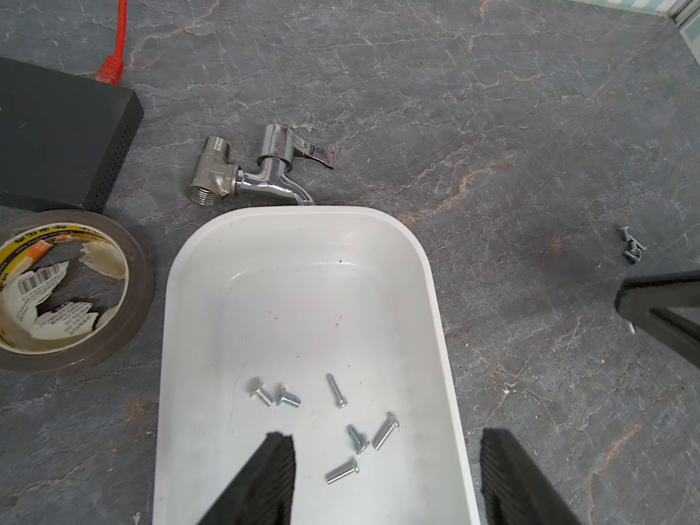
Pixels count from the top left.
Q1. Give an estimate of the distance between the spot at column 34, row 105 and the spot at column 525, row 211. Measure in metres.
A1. My estimate is 0.423m.

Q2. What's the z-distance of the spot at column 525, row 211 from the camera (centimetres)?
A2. It's 36.3cm away.

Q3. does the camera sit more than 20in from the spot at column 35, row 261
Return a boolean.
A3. false

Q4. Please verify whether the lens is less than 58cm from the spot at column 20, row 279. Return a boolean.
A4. true

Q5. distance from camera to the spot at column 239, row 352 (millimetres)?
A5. It's roughly 268mm from the lens.

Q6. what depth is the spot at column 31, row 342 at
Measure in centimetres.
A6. Its depth is about 24.9cm.

